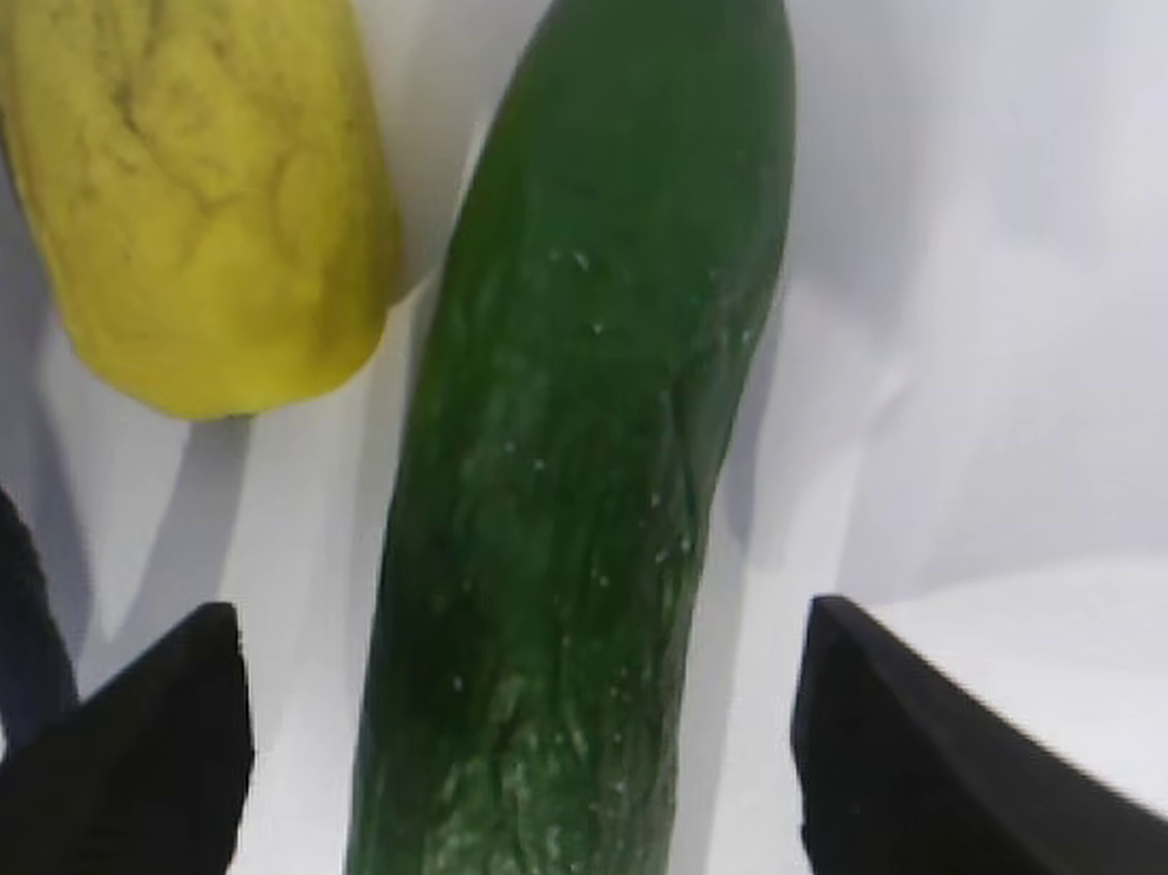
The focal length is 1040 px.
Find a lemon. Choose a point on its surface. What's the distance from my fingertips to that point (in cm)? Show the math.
Where the fingertips would meet: at (514, 670), depth ≈ 12.1 cm
Lemon: at (190, 185), depth ≈ 11.2 cm
Forward = object depth − fingertip depth = 11.2 − 12.1 = -0.9 cm
Right of the fingertips ≈ -3.5 cm
Down from the fingertips ≈ -5.4 cm
Distance = √(forward² + right² + down²) = √((-0.9)² + (-3.5)² + (-5.4)²) = 6.5 cm
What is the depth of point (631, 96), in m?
0.103
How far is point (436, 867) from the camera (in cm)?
11.9
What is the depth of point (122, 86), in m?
0.112
